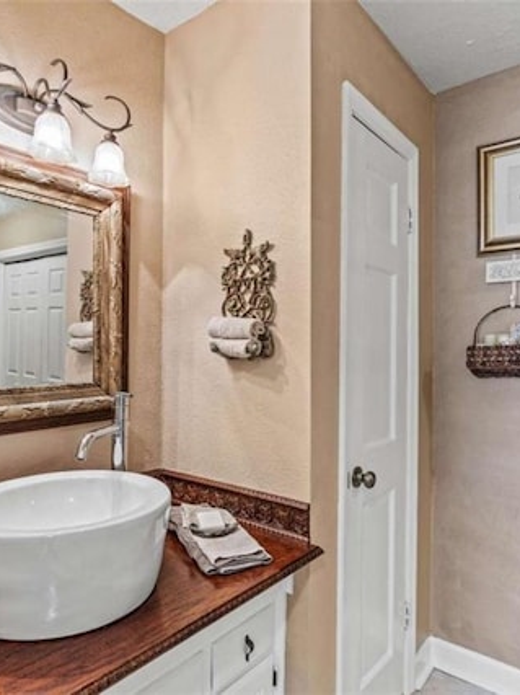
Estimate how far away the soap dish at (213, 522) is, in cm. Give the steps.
Opposite edges: (188, 523), (239, 525)
Actual size ≈ 13.4 cm
Size in pixels = √((239 - 188)² + (525 - 523)²) = 51 px
Focal length ≈ 490 px
Depth = focal length · actual size / size in pixels = 490 · 13.4 / 51 = 128.7 cm
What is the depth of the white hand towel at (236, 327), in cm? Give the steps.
Opposite edges: (207, 326), (264, 328)
Actual size ≈ 16.2 cm
Size in pixels = √((264 - 207)² + (328 - 326)²) = 57 px
Depth = focal length · actual size / size in pixels = 490 · 16.2 / 57 = 139.3 cm
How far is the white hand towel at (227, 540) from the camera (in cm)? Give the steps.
Opposite edges: (171, 507), (272, 560)
Actual size ≈ 28.1 cm
Size in pixels = √((272 - 171)² + (560 - 507)²) = 114 px
Depth = focal length · actual size / size in pixels = 490 · 28.1 / 114 = 120.8 cm
